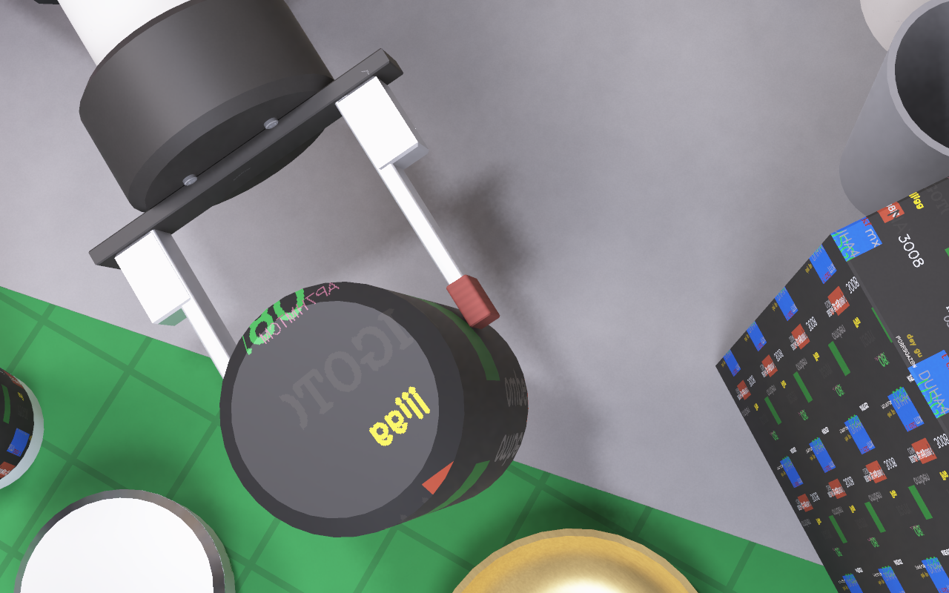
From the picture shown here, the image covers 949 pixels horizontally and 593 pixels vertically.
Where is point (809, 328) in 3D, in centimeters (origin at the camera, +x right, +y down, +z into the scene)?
(11.4, 1.1, 48.4)

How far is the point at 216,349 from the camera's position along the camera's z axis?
48.1 centimetres

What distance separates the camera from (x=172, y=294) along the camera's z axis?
0.485m

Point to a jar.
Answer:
(368, 408)

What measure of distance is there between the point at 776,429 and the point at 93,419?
0.956 feet

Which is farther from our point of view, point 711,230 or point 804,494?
point 711,230

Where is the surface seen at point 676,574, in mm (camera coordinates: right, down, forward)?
(83, 114, 583)

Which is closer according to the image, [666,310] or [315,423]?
[315,423]

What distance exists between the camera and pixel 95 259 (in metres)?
0.490

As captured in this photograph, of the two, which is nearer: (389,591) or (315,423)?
(315,423)

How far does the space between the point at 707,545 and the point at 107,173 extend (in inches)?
12.36

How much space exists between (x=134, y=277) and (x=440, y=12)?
0.241 m

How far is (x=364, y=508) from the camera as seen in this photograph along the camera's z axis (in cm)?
40.5

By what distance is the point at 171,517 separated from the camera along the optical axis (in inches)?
22.69

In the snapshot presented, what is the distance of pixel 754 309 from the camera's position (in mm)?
633

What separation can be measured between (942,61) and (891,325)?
0.216 m

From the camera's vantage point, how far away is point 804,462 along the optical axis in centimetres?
56.2

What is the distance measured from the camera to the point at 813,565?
23.91 inches
